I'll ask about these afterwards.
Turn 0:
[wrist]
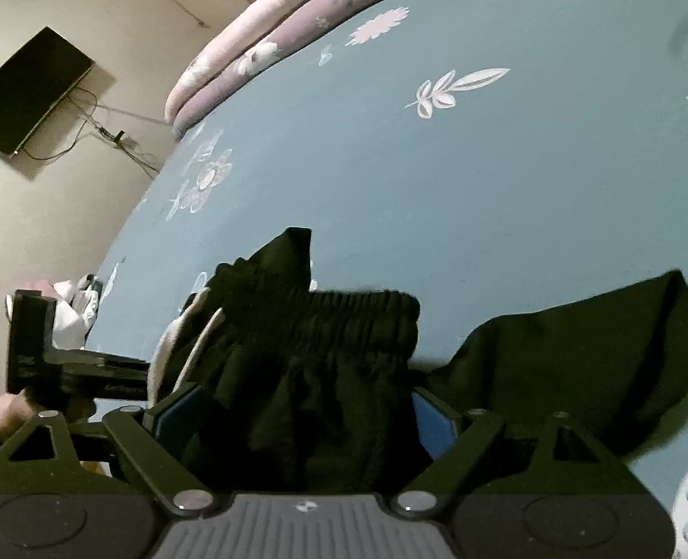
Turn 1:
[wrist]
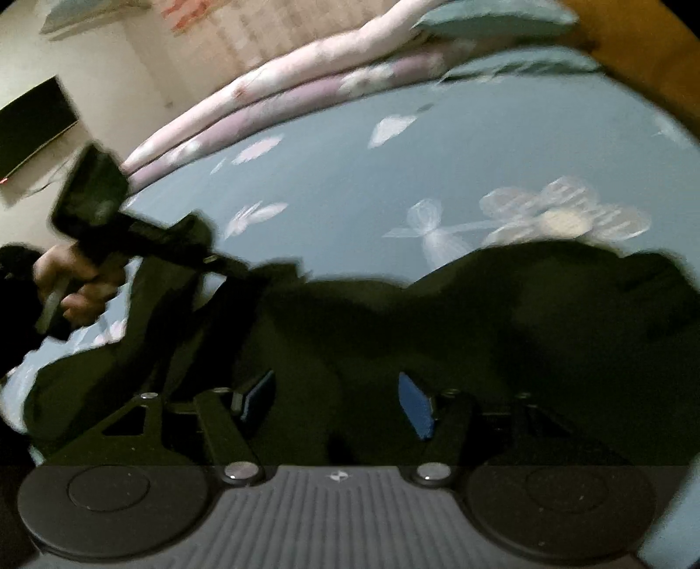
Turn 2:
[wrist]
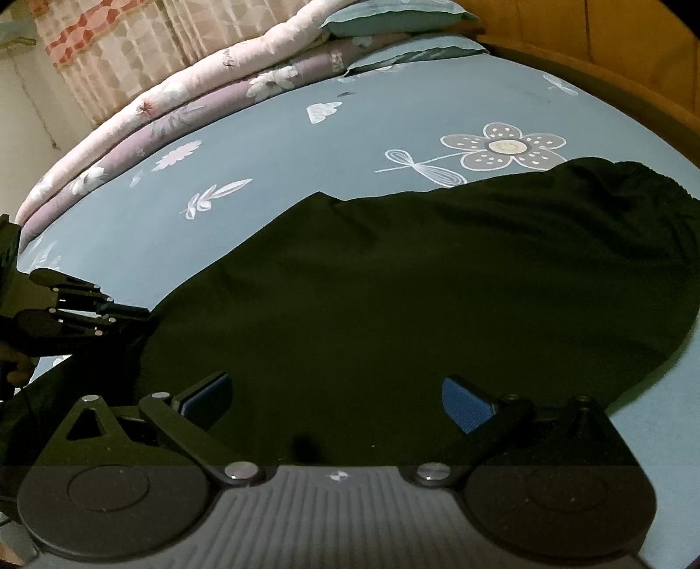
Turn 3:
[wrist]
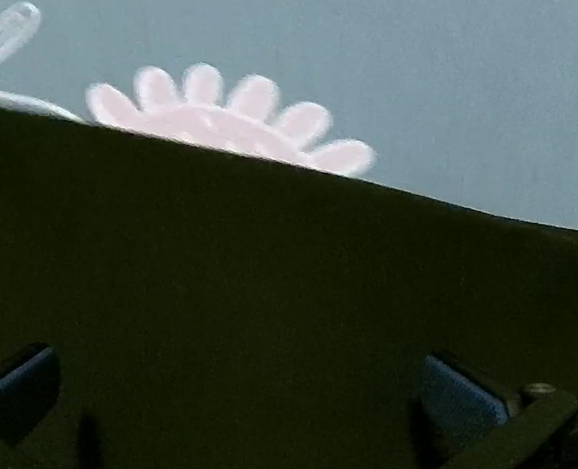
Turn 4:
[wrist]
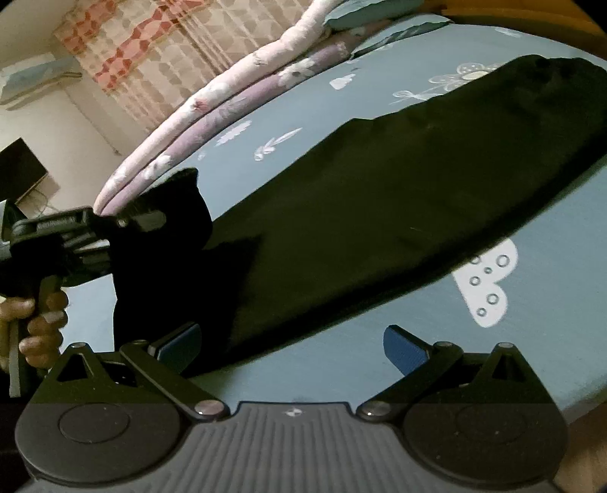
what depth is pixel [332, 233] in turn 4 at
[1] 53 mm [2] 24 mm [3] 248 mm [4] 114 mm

[3] 248 mm

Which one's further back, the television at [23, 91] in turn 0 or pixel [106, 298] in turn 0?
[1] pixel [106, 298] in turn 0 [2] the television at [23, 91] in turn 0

[2] the television at [23, 91] in turn 0

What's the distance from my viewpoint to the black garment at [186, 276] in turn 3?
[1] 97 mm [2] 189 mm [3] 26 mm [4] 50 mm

[2] 189 mm

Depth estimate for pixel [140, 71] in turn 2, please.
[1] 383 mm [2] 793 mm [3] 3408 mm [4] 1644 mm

[4] 1644 mm

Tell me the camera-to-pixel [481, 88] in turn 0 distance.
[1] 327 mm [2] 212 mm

[1] 327 mm

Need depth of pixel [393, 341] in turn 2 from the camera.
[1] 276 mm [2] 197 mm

[2] 197 mm

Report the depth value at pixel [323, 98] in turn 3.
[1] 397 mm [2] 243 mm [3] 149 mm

[2] 243 mm

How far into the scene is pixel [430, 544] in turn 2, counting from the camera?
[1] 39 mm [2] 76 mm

[1] 39 mm

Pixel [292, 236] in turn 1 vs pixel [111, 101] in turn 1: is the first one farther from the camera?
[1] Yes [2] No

[2] No

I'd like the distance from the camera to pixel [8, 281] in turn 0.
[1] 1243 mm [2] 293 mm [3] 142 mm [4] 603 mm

[1] 1243 mm

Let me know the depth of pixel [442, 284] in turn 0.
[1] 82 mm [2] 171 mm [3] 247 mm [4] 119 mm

[3] 247 mm

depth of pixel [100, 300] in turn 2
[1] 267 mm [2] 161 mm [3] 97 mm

[1] 267 mm

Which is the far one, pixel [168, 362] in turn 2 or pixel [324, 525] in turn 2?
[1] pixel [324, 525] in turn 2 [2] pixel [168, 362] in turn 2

[2] pixel [168, 362] in turn 2

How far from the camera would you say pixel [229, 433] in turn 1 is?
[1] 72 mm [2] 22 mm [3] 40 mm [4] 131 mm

[1] 72 mm

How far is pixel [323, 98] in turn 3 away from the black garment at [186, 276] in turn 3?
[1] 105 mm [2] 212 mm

[1] 105 mm

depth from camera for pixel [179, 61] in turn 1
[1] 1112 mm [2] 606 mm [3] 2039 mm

[3] 2039 mm

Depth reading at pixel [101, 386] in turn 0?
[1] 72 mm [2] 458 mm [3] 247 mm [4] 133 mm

[3] 247 mm

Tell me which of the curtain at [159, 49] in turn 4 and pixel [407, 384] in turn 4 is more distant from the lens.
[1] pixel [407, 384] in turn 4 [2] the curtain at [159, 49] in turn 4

[2] the curtain at [159, 49] in turn 4

